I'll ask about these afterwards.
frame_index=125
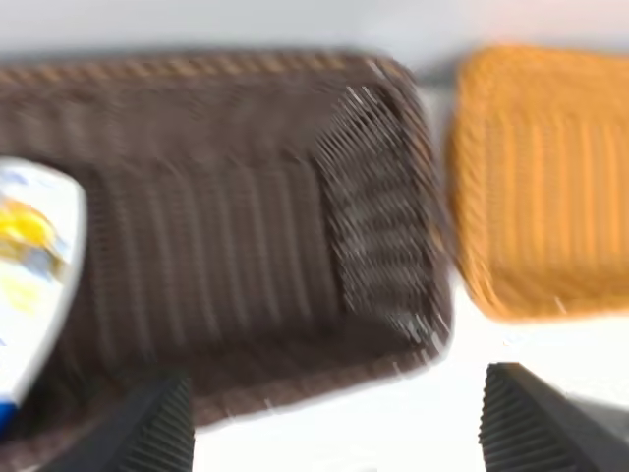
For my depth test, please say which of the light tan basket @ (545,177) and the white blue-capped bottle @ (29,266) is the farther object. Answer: the light tan basket
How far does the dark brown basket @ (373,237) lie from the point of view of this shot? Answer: approximately 388 mm
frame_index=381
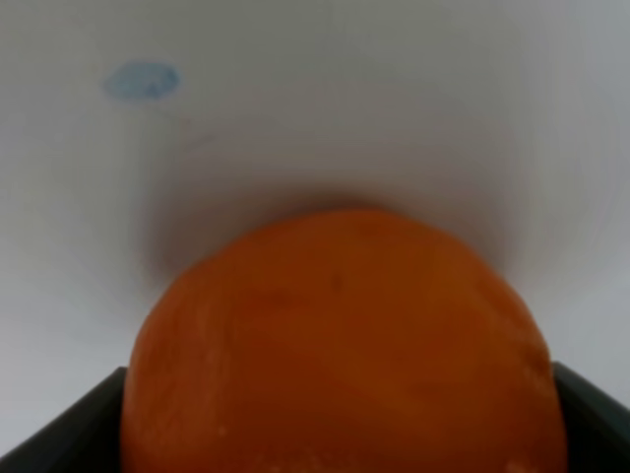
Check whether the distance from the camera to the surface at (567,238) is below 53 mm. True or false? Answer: false
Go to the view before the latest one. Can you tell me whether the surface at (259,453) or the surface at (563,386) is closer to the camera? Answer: the surface at (259,453)
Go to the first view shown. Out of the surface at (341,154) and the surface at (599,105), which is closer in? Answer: the surface at (341,154)
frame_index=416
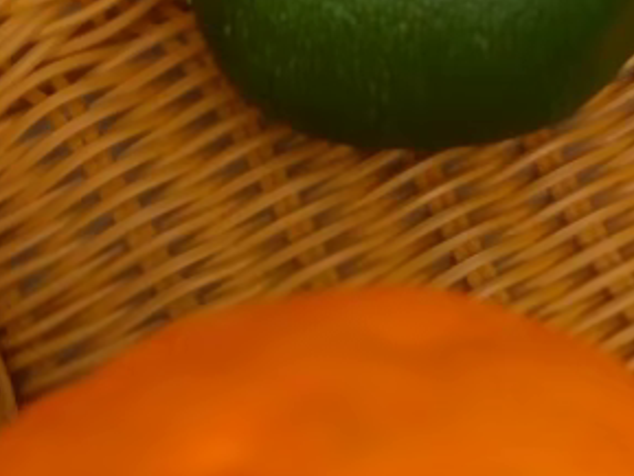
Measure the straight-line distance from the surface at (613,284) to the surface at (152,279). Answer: approximately 91 mm
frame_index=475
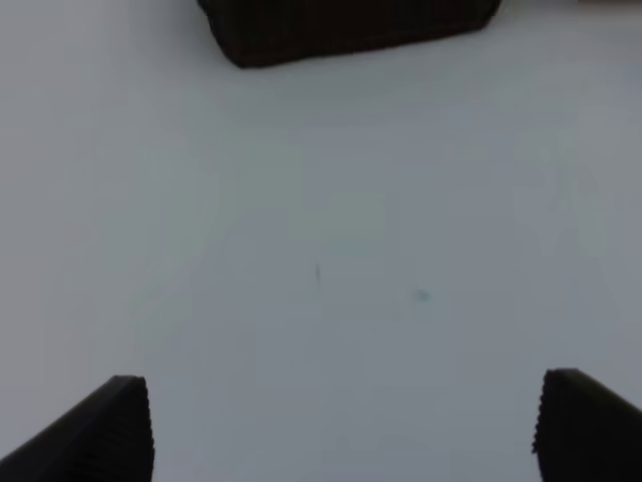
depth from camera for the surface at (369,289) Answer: approximately 416 mm
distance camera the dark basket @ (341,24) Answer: approximately 484 mm
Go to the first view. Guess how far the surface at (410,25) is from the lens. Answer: approximately 385 mm
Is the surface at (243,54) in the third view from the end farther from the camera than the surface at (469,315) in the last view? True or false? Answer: false
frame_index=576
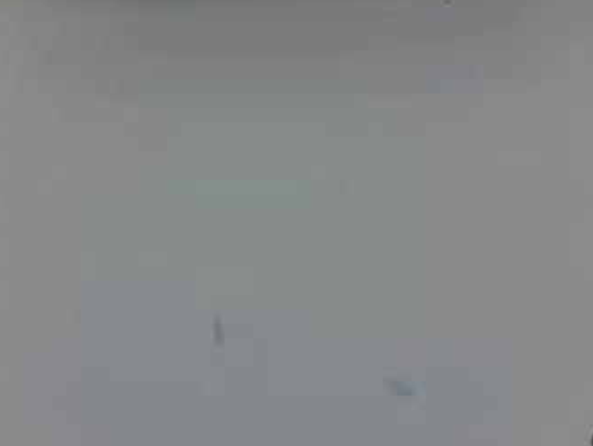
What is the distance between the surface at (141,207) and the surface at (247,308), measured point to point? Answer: approximately 65 mm
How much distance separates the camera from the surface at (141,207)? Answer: approximately 455 mm
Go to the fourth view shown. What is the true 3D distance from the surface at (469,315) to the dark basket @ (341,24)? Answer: approximately 248 mm
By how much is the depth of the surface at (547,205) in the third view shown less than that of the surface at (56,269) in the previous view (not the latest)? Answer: 156 mm
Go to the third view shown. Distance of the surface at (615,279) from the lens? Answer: approximately 266 mm
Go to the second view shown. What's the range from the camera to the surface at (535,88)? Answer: approximately 105 mm
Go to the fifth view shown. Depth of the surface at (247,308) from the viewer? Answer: approximately 433 mm
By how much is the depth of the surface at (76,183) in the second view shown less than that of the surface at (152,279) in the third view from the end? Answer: 143 mm
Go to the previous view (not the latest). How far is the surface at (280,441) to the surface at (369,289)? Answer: approximately 115 mm
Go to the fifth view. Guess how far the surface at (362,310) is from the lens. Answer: approximately 439 mm
